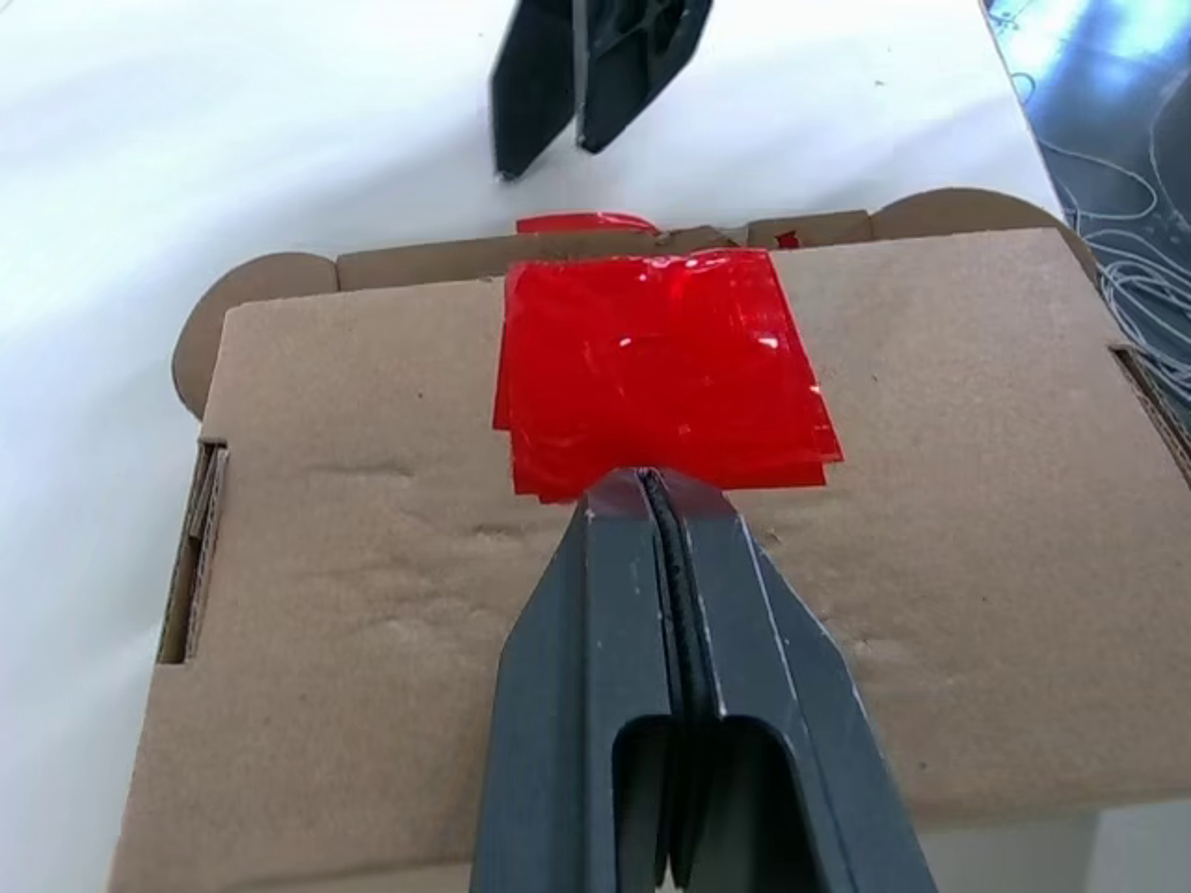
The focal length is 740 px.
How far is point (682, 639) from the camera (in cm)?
6.5
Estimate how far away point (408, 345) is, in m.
0.125
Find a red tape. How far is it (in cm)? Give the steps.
Position in the image: (639, 361)
Edges: (497, 384), (811, 364)
Span in pixels = √((811 - 497)² + (384 - 364)²) = 315 px
Actual span ≈ 5.1 cm
Depth = focal length × actual span / span in pixels = 740 × 5.1 / 315 = 12.0 cm
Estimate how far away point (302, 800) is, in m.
0.085
